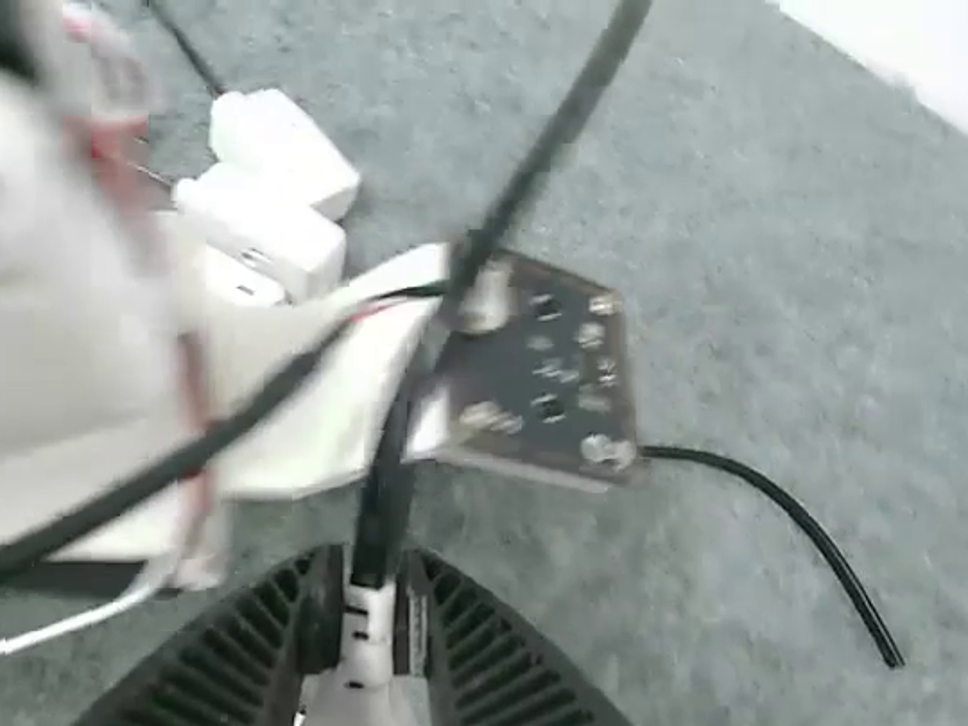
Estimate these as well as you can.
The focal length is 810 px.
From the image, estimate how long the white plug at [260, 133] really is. 5.7 cm.
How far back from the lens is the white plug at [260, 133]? 27.7 cm.
